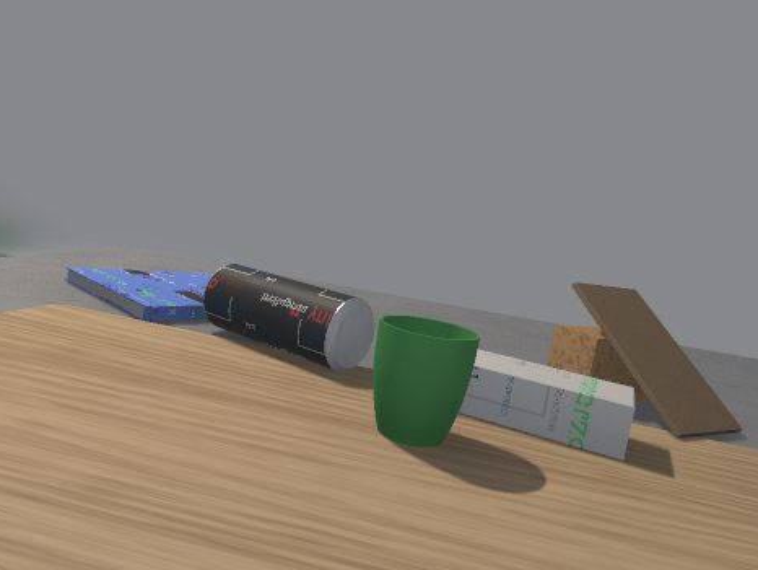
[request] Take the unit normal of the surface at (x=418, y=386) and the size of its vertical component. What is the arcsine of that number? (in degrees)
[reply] 6°
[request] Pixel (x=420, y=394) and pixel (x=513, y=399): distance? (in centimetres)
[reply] 8.8 centimetres
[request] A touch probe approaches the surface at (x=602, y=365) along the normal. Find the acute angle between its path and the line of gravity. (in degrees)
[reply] 90°
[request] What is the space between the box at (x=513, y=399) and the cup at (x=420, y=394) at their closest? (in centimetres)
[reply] 3.1 centimetres
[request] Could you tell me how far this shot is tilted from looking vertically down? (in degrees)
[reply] 83°
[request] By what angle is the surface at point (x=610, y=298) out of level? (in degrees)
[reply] 36°
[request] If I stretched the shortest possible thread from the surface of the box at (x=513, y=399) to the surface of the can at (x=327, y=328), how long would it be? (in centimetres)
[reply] 5.3 centimetres
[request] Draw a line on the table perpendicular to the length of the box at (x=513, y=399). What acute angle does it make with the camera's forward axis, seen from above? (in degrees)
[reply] 23°
